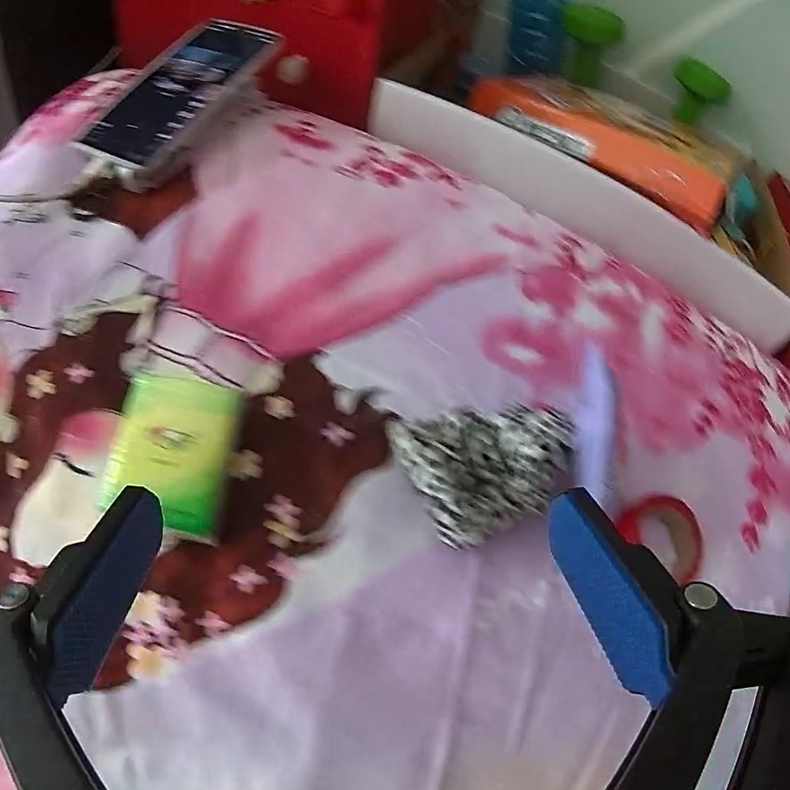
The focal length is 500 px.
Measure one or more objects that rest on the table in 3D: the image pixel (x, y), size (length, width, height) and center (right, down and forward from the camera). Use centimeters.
1. black and white cloth: [477, 474], [6.5, 5.5, 4.9], [3.4, 3.1, 20.4] cm

